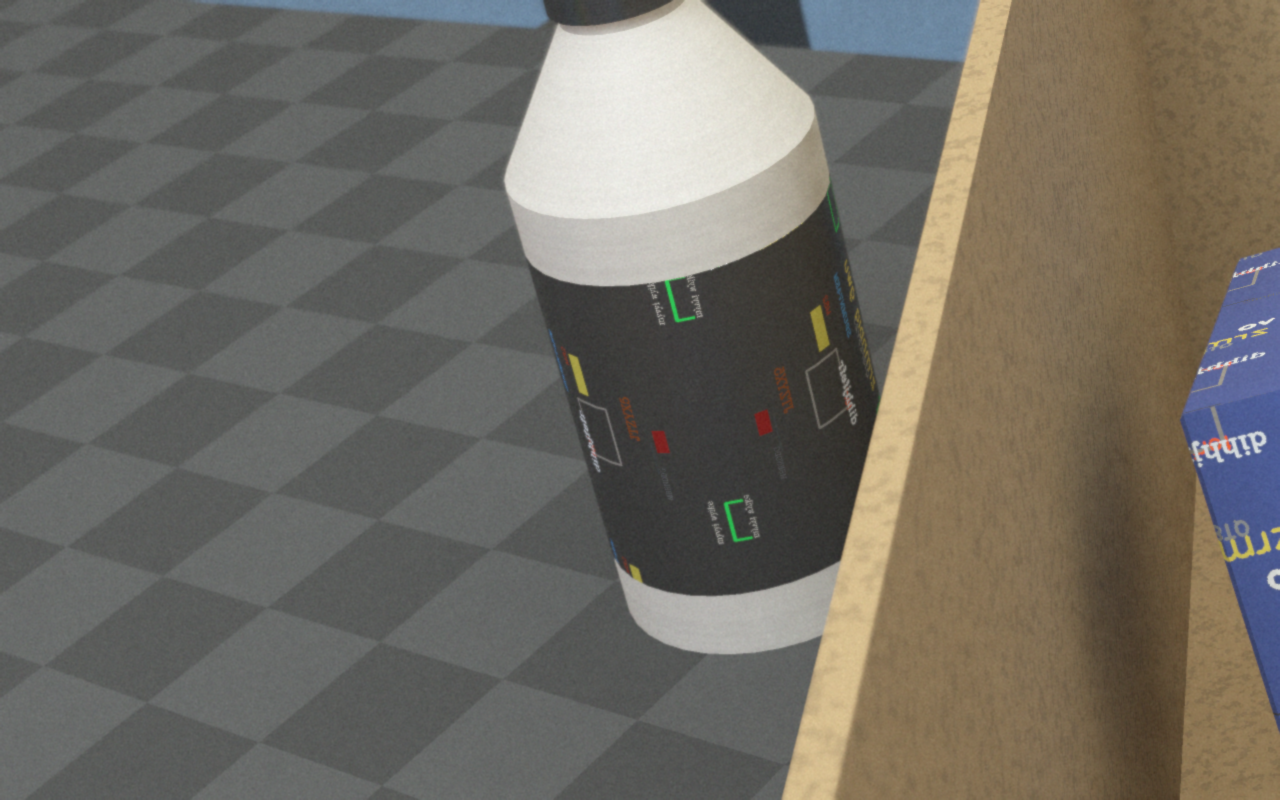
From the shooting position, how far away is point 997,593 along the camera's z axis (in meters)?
0.312

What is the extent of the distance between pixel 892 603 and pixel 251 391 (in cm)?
47.7

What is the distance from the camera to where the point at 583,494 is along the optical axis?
622mm

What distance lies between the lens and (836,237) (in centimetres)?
52.7

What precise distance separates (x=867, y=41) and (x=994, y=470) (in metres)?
2.326

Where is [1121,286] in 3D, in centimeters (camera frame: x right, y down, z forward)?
(8.6, -2.0, 46.3)

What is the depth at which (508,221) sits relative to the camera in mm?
770

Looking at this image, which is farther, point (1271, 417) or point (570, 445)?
point (570, 445)

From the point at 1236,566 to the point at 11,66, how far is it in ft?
2.444

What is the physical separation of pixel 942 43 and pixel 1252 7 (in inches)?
80.58

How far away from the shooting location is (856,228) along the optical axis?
0.710m

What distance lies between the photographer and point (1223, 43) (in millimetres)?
541

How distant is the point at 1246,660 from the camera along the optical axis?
50.1cm

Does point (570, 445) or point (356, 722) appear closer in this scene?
point (356, 722)

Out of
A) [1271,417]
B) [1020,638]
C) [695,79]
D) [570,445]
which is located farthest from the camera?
[570,445]

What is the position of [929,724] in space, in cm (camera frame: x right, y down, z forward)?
(3.0, 3.3, 26.6)

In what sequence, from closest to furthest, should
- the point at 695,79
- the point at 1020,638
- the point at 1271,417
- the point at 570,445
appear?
1. the point at 1020,638
2. the point at 1271,417
3. the point at 695,79
4. the point at 570,445

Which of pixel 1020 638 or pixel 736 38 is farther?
pixel 736 38

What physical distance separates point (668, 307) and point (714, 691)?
3.34 inches

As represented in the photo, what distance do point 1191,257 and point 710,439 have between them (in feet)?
0.399

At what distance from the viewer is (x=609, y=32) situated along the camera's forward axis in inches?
19.73

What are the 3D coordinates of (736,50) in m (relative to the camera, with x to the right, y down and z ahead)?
(0.019, -0.068, 0.511)

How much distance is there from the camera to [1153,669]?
0.452 m
